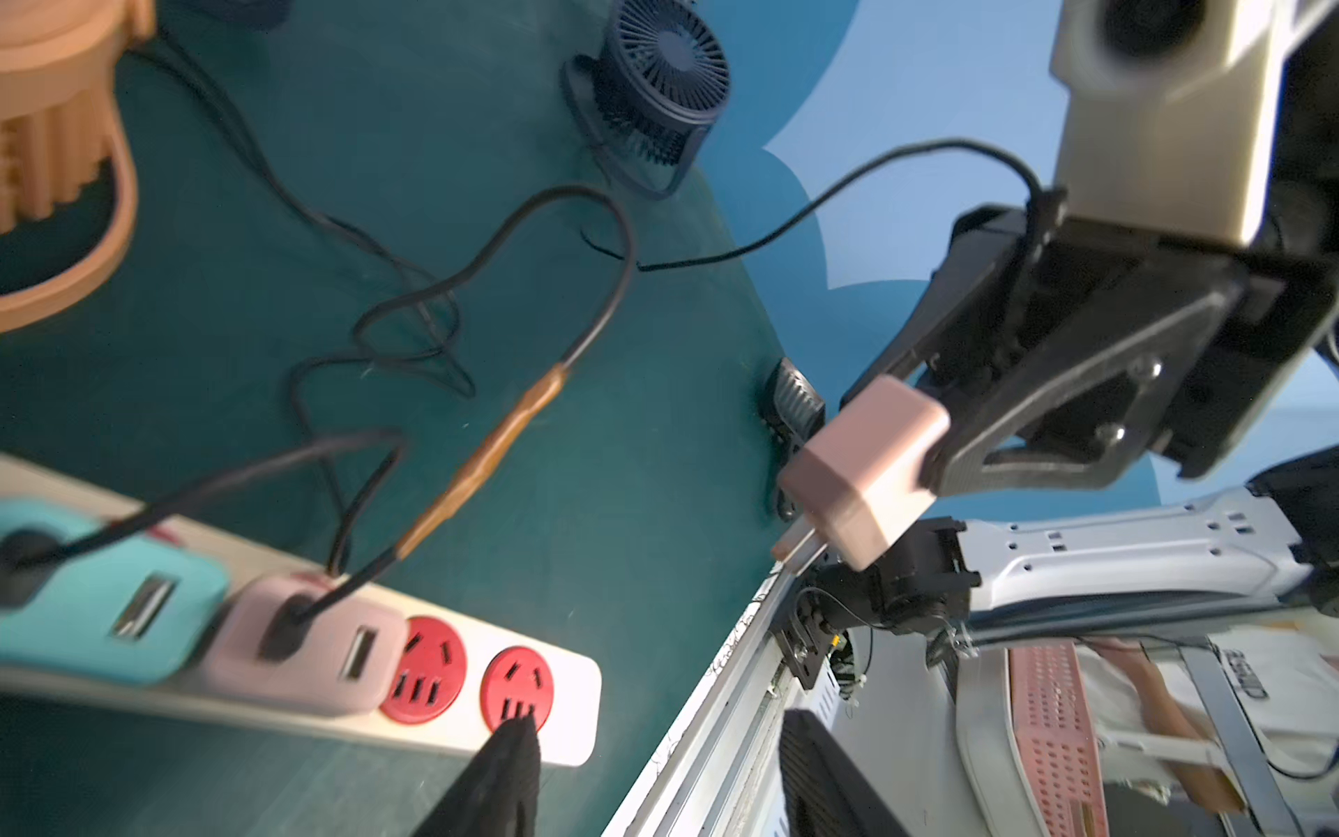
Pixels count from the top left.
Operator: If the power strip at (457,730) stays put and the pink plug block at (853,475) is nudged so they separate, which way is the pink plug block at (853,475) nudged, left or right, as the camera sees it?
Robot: Right
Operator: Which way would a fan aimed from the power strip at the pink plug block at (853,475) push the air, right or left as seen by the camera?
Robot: Right
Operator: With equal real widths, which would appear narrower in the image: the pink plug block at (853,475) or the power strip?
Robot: The power strip
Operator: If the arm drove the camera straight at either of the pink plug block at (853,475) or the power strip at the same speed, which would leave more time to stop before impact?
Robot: The power strip
